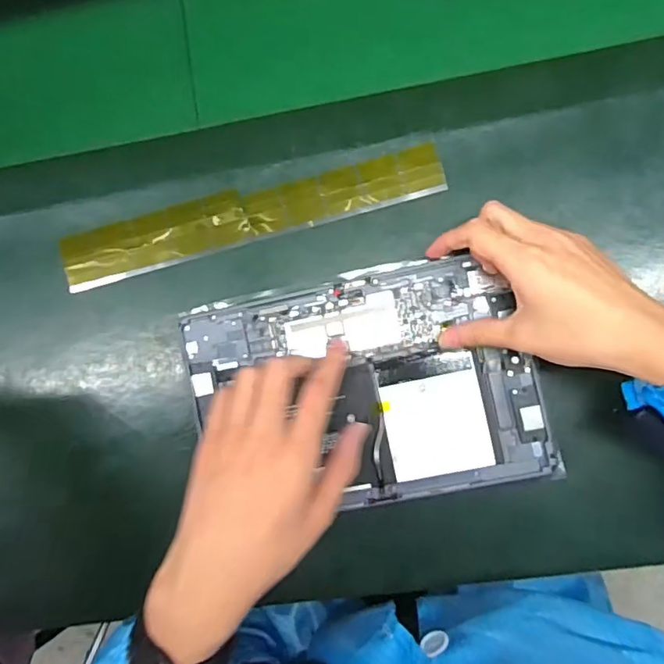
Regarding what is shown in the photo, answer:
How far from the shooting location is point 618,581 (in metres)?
1.066

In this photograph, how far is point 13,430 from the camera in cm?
46.8

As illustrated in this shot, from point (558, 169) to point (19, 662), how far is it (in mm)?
920

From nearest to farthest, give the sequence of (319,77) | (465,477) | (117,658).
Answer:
1. (117,658)
2. (465,477)
3. (319,77)

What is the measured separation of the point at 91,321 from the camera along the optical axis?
17.90 inches

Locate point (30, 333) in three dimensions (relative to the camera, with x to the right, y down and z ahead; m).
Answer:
(-0.255, 0.001, 0.458)

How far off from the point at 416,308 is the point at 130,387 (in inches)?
9.66

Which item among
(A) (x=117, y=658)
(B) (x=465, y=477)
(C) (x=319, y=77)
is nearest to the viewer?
(A) (x=117, y=658)

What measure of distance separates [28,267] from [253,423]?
277 millimetres

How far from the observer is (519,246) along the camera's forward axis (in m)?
0.336

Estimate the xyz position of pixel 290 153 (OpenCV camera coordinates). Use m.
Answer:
(-0.033, -0.142, 0.433)

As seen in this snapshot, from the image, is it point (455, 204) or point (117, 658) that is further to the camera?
point (455, 204)

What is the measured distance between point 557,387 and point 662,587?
86.9 centimetres

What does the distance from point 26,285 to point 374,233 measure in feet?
0.969

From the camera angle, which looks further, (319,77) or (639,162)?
(319,77)

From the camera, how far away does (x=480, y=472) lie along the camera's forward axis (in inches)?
15.61

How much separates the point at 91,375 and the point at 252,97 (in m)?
0.270

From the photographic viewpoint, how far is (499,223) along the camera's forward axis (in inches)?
14.10

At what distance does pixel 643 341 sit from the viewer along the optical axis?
311 mm

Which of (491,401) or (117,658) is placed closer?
(117,658)

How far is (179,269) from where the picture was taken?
44.8 centimetres

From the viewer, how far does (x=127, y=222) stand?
44.9 centimetres

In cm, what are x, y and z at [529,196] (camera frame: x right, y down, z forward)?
(15.3, -10.5, 42.1)
